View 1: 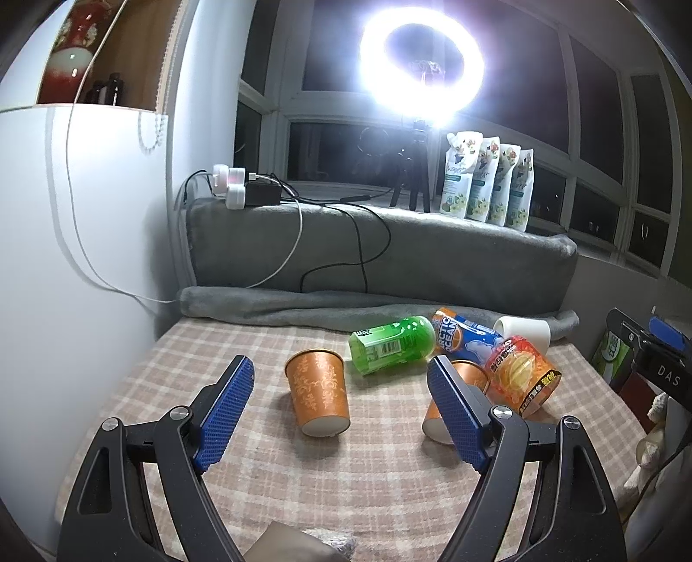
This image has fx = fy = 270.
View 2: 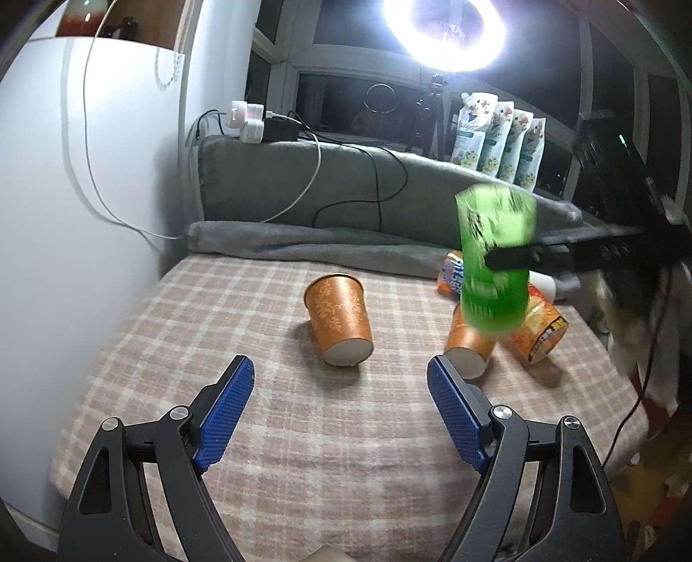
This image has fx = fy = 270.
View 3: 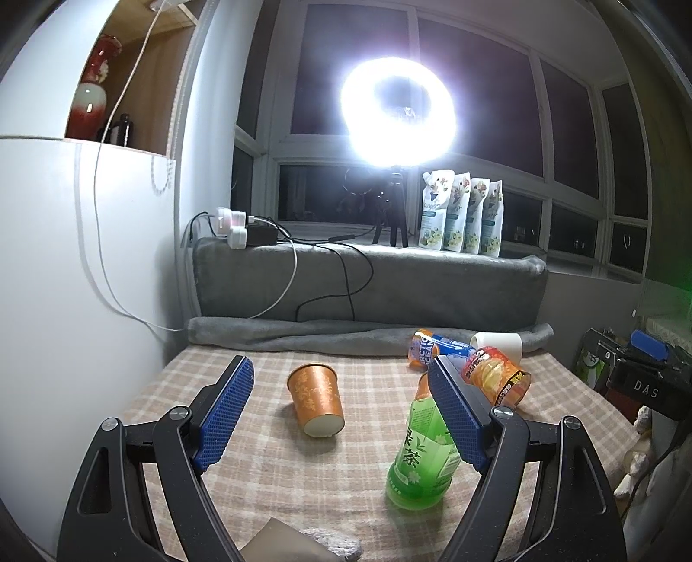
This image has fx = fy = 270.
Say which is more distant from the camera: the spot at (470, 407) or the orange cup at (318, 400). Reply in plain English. The orange cup at (318, 400) is farther.
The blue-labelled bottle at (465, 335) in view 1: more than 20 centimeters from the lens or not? yes
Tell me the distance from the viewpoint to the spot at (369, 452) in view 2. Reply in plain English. 19.3 centimeters, roughly.
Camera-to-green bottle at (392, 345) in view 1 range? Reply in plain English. The depth is 34.7 centimeters.
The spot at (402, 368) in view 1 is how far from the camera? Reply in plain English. 37.4 centimeters, roughly.
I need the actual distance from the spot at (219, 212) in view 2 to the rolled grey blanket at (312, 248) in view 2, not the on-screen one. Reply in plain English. Best guess: 19.9 centimeters.
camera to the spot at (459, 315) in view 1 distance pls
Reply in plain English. 40.3 centimeters from the camera.
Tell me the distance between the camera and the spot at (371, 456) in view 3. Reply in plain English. Maybe 27.1 centimeters.
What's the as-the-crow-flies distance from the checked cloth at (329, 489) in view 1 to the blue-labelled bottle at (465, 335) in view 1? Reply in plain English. Around 28.6 centimeters.
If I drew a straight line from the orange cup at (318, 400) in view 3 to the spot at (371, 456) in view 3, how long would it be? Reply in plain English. Approximately 9.5 centimeters.
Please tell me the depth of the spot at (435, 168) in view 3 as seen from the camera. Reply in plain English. The camera is 116.4 centimeters from the spot at (435, 168) in view 3.
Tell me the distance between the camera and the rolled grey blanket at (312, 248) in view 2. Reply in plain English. It's 44.3 centimeters away.
